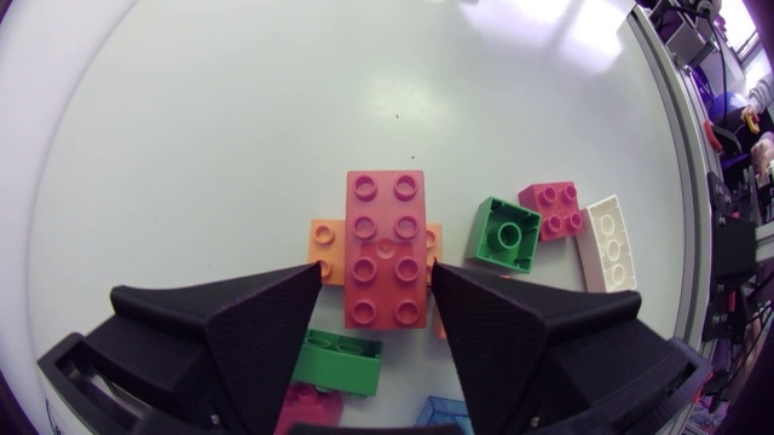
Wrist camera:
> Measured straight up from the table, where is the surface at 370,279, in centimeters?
It's 4.4cm up.
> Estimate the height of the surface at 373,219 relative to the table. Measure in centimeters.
Its height is 4.3cm.
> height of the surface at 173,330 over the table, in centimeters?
It's 9.8cm up.
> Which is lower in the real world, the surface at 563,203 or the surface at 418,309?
The surface at 563,203 is lower.
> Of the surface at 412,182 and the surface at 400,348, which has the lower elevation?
The surface at 400,348 is lower.
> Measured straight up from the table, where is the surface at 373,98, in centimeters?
Its height is 0.0cm.
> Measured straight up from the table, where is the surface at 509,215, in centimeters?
It's 1.8cm up.
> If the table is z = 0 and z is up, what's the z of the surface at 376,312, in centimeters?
It's 4.3cm up.
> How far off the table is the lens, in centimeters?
The camera is at 14.6cm.
